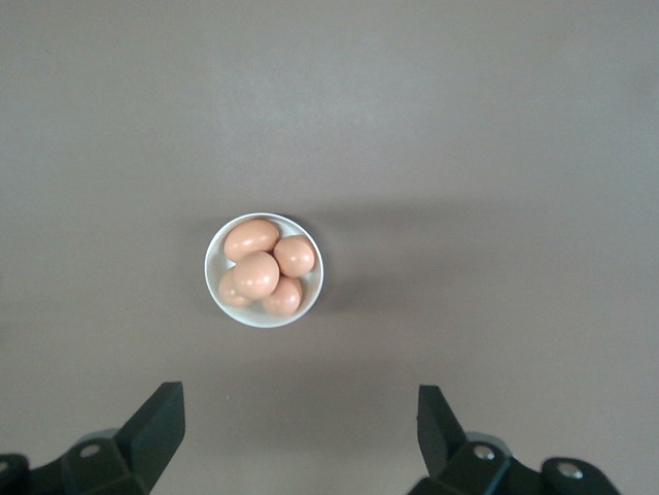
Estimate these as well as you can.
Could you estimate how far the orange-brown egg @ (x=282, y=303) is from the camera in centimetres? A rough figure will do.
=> 40
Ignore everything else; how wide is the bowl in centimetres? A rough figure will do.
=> 12
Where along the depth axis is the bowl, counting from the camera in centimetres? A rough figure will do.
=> 41
